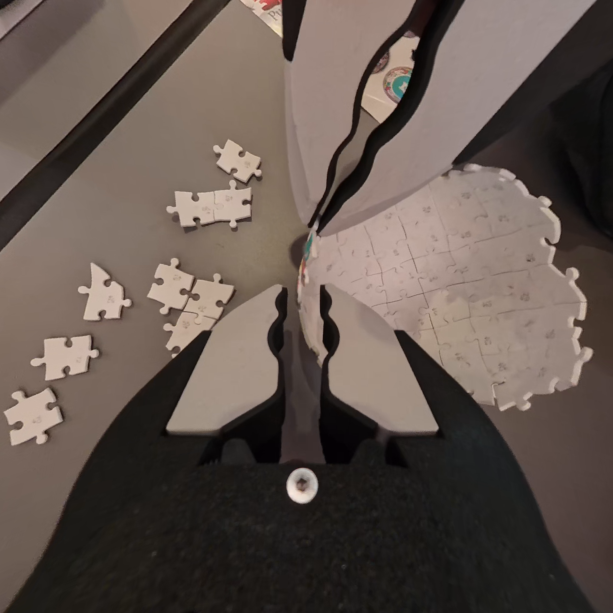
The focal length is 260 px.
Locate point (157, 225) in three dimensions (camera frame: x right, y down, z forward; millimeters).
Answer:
(-115, -62, 198)

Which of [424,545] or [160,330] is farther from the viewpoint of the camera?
[160,330]

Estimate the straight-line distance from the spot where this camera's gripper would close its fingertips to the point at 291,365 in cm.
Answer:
7.6

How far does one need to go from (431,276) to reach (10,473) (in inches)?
12.17

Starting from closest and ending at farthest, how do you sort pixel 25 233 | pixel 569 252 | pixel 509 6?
1. pixel 509 6
2. pixel 25 233
3. pixel 569 252

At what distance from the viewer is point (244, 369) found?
0.078 meters

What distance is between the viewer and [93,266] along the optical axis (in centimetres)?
18.4

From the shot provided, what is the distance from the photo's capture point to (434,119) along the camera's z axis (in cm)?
7.7

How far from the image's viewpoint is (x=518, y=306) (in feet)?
0.453

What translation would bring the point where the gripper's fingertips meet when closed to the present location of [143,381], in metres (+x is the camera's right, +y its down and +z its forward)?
(-0.115, 0.063, 0.040)

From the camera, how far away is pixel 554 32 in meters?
0.062

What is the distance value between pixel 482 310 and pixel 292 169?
0.138 meters

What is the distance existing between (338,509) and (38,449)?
0.230 meters

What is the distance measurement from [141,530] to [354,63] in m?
0.117

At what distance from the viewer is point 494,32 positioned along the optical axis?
0.206 ft

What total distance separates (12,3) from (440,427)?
39.0cm

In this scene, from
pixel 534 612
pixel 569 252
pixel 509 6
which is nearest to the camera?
pixel 534 612

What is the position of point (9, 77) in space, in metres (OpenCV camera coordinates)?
(-0.230, -0.177, 0.199)

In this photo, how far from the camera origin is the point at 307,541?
1.66 inches

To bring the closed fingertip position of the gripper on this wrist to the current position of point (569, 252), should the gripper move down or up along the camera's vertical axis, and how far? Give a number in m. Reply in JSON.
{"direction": "up", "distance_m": 0.039}

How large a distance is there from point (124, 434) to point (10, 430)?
0.194 m

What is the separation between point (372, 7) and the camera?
64 millimetres

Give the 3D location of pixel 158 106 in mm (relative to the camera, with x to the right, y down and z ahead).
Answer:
(-120, -163, 209)

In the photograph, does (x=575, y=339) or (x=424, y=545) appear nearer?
(x=424, y=545)

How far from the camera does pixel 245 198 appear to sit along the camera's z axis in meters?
0.203

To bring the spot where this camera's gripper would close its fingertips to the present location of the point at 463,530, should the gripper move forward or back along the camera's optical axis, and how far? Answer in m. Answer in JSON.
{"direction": "back", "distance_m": 0.100}
